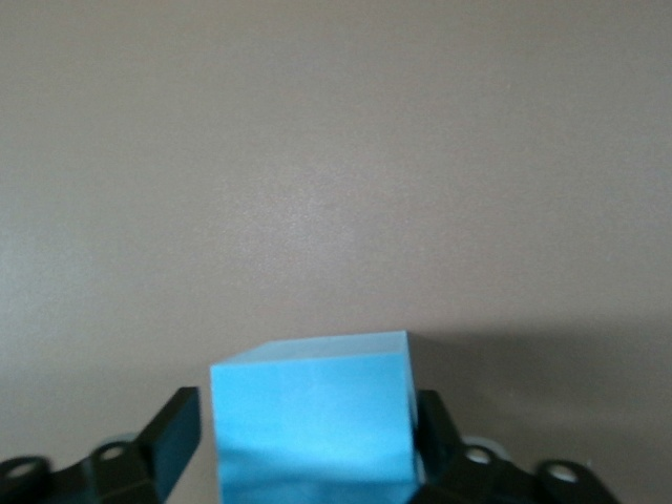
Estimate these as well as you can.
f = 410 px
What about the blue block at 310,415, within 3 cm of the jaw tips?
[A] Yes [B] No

[B]

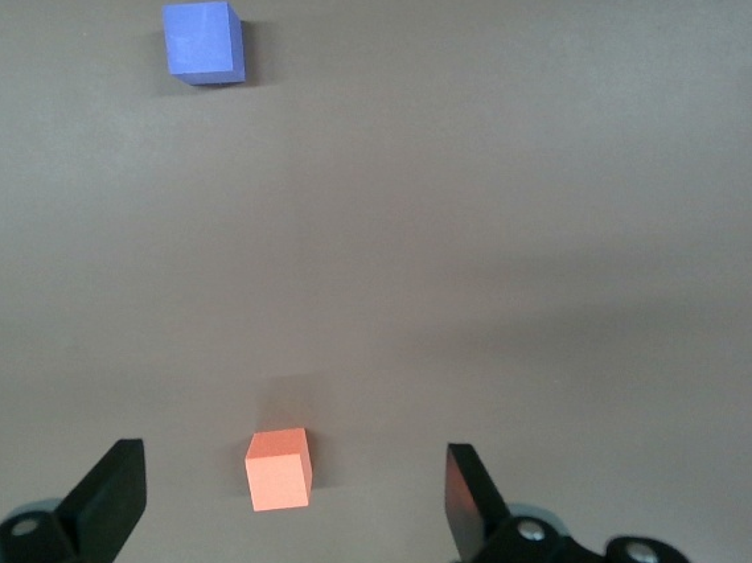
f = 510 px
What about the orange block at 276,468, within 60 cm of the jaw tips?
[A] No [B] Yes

[B]

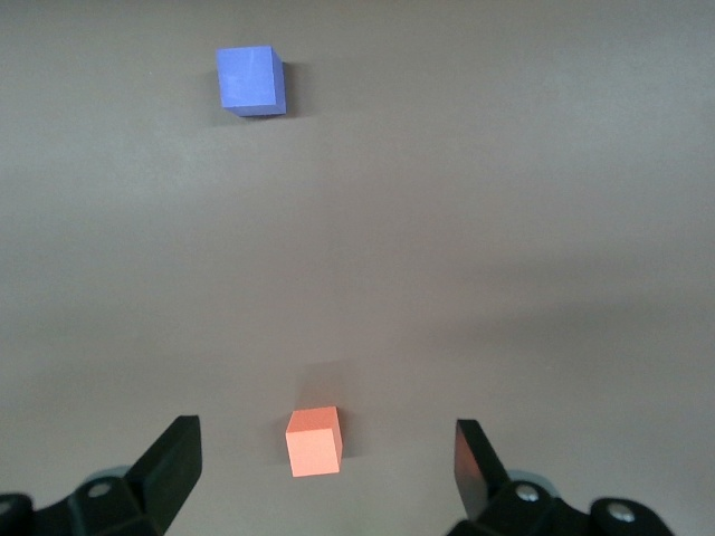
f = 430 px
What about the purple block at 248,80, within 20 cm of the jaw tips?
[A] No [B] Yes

[A]

